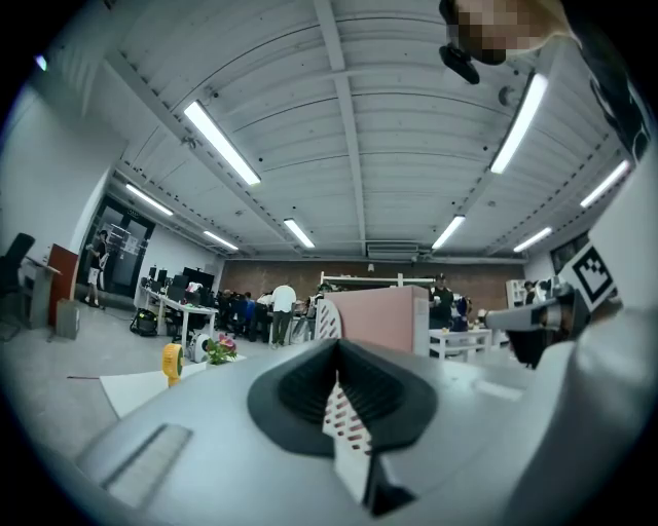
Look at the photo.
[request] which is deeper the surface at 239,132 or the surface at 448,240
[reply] the surface at 448,240
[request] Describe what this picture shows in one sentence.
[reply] A fisheye view from a gripper shows its dark jaws around a white piece with holes, with a busy room of people, desks and ceiling lights behind it.
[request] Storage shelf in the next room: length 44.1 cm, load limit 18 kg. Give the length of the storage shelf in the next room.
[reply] The storage shelf in the next room is 44.1 cm long.
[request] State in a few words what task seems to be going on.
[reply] Gripping a white perforated piece.
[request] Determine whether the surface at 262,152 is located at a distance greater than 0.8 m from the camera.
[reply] yep
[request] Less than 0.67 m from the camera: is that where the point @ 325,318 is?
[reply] yep
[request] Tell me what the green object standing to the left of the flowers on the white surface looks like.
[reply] The object standing to the left of the flowers is yellow, not green, and has a rounded top.
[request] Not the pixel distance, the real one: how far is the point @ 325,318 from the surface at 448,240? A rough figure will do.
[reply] 4.2 m
